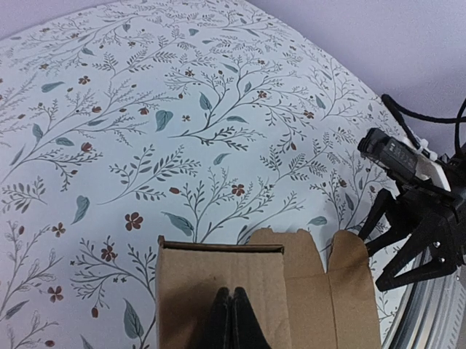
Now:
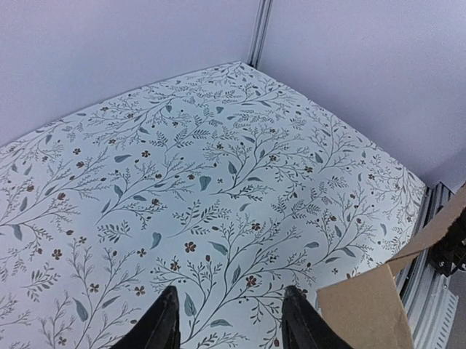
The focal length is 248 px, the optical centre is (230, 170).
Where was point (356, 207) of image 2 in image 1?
[368, 171]
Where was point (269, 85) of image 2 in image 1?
[257, 15]
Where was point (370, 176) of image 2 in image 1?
hidden
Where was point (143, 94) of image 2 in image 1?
[97, 13]
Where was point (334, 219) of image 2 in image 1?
[344, 184]
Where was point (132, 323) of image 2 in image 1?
[49, 346]
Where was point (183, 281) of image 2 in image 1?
[121, 279]
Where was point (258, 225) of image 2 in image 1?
[241, 187]
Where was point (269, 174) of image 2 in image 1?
[257, 115]
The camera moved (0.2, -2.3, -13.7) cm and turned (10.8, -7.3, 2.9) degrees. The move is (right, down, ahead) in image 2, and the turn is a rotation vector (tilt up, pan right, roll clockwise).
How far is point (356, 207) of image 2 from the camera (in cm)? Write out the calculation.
In image 1: (368, 171)
Lens distortion: too large to triangulate
Depth: about 42.9 cm
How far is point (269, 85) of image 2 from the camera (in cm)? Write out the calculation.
In image 1: (257, 15)
Lens distortion: too large to triangulate
Depth: about 70.8 cm
